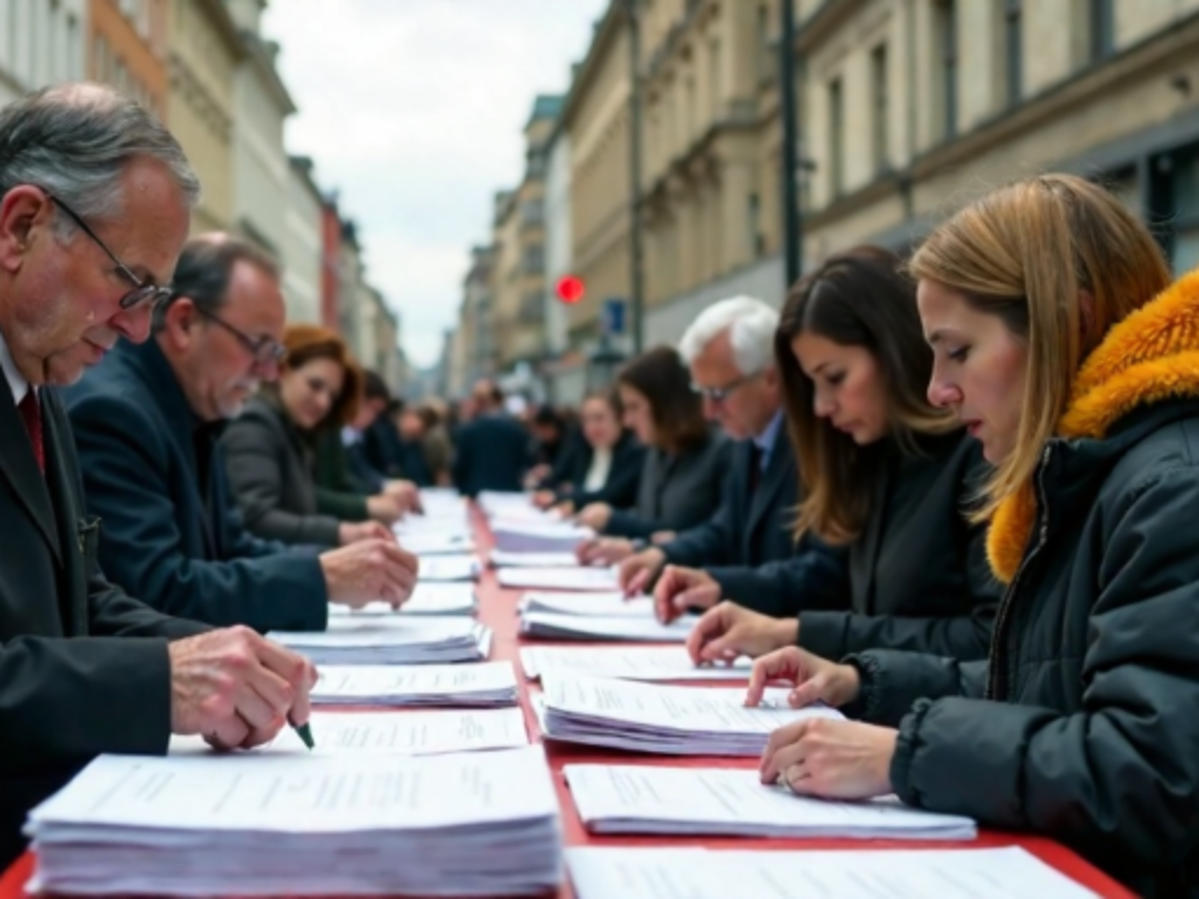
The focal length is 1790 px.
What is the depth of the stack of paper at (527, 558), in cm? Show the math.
Opposite edges: (488, 557), (577, 560)
Real size ≈ 31.2 cm
Size in pixels = √((577 - 488)² + (560 - 557)²) = 89 px
Depth = focal length × real size / size in pixels = 1790 × 31.2 / 89 = 627.5 cm
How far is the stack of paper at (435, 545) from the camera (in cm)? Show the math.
Opposite edges: (399, 544), (473, 541)
Real size ≈ 29.0 cm
Size in pixels = √((473 - 399)² + (544 - 541)²) = 74 px
Depth = focal length × real size / size in pixels = 1790 × 29.0 / 74 = 701.5 cm
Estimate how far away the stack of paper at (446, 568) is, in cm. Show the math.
Opposite edges: (418, 568), (481, 566)
Real size ≈ 19.8 cm
Size in pixels = √((481 - 418)² + (568 - 566)²) = 63 px
Depth = focal length × real size / size in pixels = 1790 × 19.8 / 63 = 562.6 cm
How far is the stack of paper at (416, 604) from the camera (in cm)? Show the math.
Opposite edges: (329, 604), (477, 602)
Real size ≈ 37.4 cm
Size in pixels = √((477 - 329)² + (604 - 602)²) = 148 px
Depth = focal length × real size / size in pixels = 1790 × 37.4 / 148 = 452.3 cm
